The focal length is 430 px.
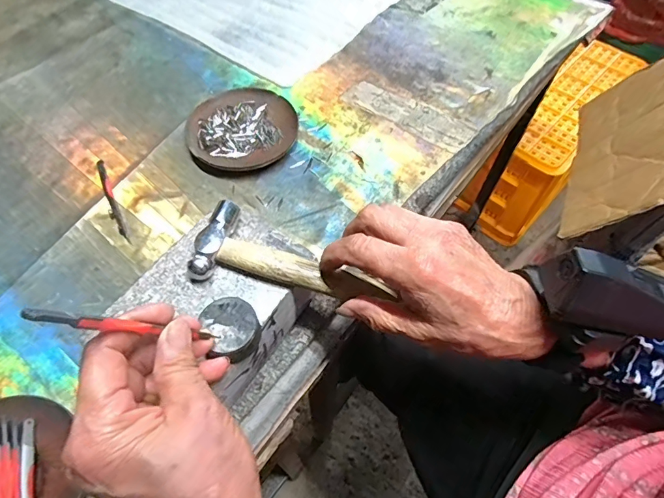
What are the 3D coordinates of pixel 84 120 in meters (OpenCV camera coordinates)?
(-0.272, -0.141, 0.470)

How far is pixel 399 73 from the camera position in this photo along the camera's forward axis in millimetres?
523

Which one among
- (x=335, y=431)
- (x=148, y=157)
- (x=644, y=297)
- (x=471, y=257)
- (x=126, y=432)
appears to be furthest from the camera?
(x=335, y=431)

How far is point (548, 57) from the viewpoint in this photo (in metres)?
0.53

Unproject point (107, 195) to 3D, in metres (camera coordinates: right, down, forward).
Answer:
(-0.216, -0.051, 0.411)

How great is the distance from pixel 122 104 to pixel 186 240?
0.26 metres

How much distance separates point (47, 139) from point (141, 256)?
19.3cm

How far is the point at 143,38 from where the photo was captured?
549 millimetres

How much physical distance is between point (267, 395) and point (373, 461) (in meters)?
0.57

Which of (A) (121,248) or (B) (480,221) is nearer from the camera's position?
(A) (121,248)

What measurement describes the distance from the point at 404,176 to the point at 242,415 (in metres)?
0.27

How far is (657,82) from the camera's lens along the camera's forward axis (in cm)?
43.8

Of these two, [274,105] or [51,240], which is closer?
[51,240]

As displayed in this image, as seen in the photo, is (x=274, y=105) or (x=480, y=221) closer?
(x=274, y=105)

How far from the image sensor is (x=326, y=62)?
20.79 inches

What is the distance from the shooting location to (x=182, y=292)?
30.1 cm

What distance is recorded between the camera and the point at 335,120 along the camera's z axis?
0.48 metres

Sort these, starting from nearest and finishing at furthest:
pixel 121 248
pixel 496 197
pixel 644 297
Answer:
pixel 644 297
pixel 121 248
pixel 496 197

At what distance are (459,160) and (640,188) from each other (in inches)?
6.22

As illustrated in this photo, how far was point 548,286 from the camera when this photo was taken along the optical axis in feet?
0.71

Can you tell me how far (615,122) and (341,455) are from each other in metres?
0.68

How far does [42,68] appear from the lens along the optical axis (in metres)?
0.51

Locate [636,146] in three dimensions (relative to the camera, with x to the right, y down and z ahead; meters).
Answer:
(0.294, -0.099, 0.413)
